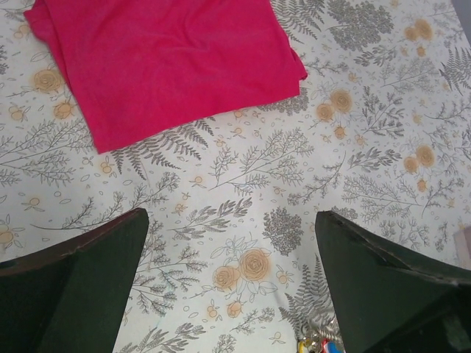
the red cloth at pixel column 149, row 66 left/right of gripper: left
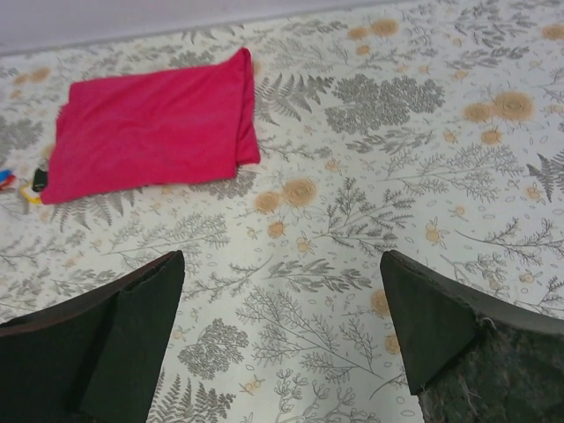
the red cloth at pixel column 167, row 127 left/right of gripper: left
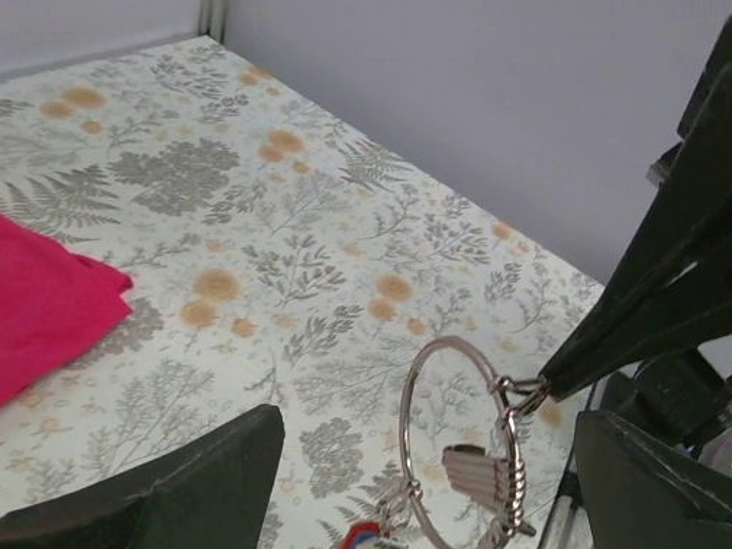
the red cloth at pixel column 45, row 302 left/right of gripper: left
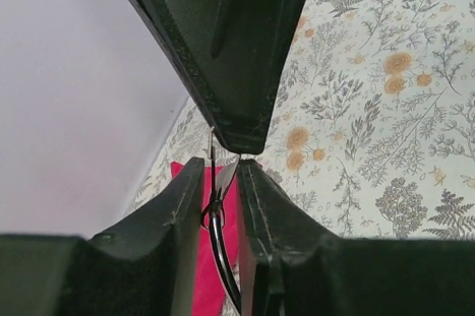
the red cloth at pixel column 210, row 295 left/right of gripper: left
